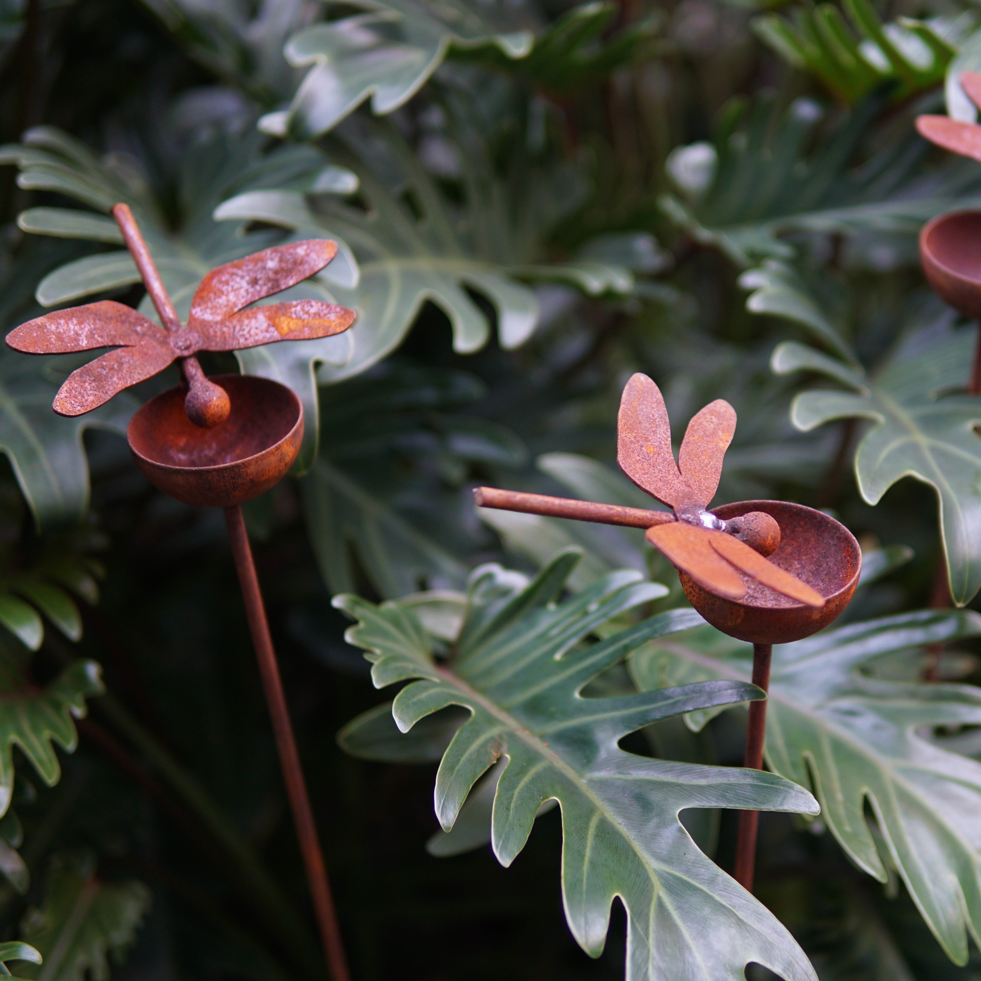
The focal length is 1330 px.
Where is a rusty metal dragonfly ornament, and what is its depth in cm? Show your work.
Pixel: (721, 547)
Endpoints: (623, 393), (753, 876)
Apparent size = √((753 − 623)² + (876 − 393)²) = 500 px
Actual size ≈ 19.2 cm
Distance from the camera = focal length × actual size ÷ apparent size = 1330 × 19.2 ÷ 500 = 51.1 cm
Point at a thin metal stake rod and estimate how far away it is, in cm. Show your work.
Pixel: (755, 763)
Endpoints: (743, 887), (762, 644)
Apparent size = √((762 − 743)² + (887 − 644)²) = 244 px
Actual size ≈ 10.4 cm
Distance from the camera = focal length × actual size ÷ apparent size = 1330 × 10.4 ÷ 244 = 56.7 cm
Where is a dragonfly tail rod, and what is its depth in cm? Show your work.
Pixel: (570, 507)
Endpoints: (474, 496), (672, 521)
Apparent size = √((672 − 474)² + (521 − 496)²) = 200 px
Actual size ≈ 7.4 cm
Distance from the camera = focal length × actual size ÷ apparent size = 1330 × 7.4 ÷ 200 = 49.2 cm
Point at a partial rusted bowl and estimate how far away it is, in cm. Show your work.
Pixel: (798, 557)
Endpoints: (717, 628), (847, 530)
Apparent size = √((847 − 717)² + (628 − 530)²) = 163 px
Actual size ≈ 6.2 cm
Distance from the camera = focal length × actual size ÷ apparent size = 1330 × 6.2 ÷ 163 = 50.6 cm
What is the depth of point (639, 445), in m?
0.525
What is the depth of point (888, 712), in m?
0.675
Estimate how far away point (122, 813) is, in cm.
80.1
